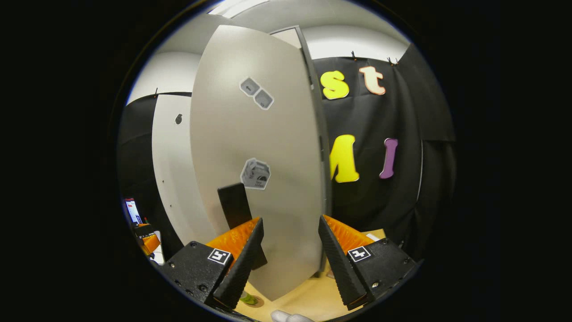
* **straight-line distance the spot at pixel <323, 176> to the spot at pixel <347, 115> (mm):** 645
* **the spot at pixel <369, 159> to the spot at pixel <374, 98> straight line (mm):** 482
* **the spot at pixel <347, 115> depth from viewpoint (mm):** 730
